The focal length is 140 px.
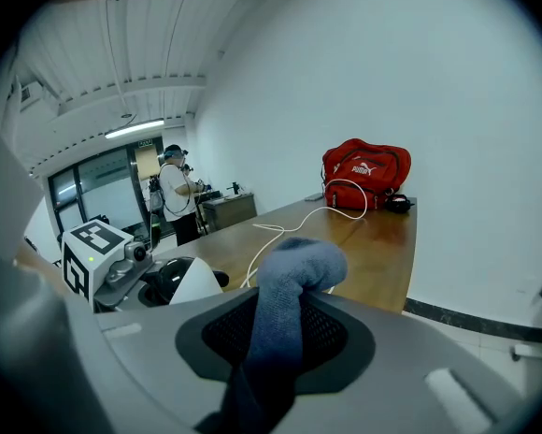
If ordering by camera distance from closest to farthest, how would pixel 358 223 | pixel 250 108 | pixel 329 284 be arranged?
pixel 329 284
pixel 358 223
pixel 250 108

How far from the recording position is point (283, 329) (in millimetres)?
80

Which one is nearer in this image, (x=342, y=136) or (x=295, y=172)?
(x=342, y=136)

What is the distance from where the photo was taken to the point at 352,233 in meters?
0.33

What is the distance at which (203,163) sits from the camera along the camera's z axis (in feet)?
9.33

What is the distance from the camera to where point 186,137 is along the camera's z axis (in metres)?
3.21

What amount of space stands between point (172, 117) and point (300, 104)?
12.633 ft

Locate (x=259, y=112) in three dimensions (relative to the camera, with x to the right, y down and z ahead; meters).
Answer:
(-0.118, -0.972, 1.158)

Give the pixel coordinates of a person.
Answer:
(177, 202)

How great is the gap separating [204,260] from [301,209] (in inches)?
18.01

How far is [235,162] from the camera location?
1738 millimetres

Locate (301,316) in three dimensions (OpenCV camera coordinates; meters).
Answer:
(0.021, 0.070, 0.084)

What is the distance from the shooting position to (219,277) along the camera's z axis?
18.2cm

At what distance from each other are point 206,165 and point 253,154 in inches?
67.64

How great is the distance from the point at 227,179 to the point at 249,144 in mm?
802

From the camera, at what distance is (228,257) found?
350 millimetres

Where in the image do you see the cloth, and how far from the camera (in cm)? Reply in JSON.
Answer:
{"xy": [292, 286], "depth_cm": 8.5}

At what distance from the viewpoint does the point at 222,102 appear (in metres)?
1.62

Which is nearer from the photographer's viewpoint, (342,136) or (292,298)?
(292,298)
